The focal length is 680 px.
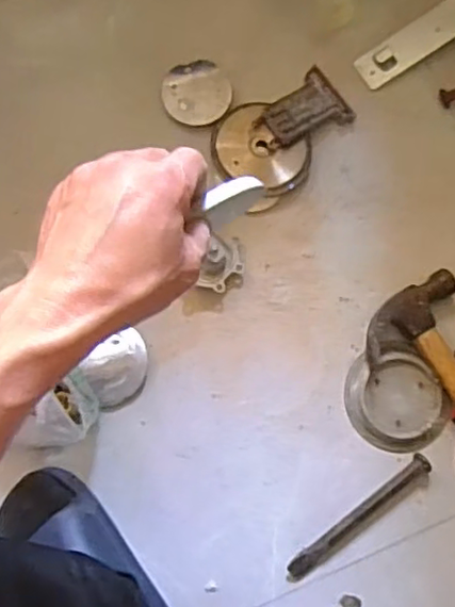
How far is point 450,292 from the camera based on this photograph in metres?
0.794

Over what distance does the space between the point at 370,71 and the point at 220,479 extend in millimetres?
535

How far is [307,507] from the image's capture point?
2.570 feet

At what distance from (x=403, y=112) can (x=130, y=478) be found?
554 mm

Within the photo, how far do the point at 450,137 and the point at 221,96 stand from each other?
0.297m

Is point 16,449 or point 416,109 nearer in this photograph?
point 16,449

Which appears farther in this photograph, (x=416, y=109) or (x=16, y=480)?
(x=416, y=109)

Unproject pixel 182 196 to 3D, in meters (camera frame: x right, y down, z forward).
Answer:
(-0.024, -0.058, 0.363)

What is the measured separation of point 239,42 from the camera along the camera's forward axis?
84.9 cm

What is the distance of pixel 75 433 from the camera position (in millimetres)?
674

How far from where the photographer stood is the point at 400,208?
0.824 m

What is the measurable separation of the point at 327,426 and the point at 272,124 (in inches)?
14.17

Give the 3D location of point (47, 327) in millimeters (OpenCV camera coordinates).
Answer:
(-85, 11, 326)

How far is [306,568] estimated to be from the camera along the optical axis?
2.538 ft

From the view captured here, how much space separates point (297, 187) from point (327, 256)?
90 mm

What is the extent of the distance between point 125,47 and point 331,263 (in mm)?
407

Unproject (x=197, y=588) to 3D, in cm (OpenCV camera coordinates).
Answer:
(-3.1, 30.2, 76.1)

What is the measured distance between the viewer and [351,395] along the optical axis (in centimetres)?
78.7

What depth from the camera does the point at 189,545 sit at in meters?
0.769

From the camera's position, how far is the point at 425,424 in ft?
2.567
